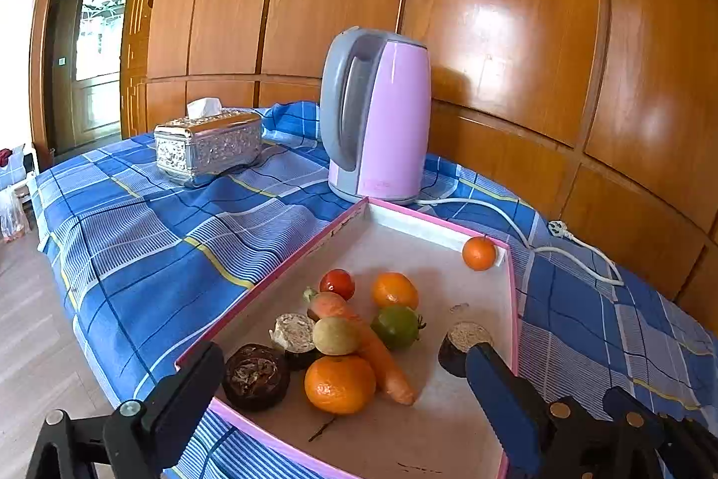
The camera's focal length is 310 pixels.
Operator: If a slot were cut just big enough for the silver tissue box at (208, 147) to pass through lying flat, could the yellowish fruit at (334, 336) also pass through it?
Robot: yes
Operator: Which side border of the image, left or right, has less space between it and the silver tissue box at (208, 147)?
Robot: left
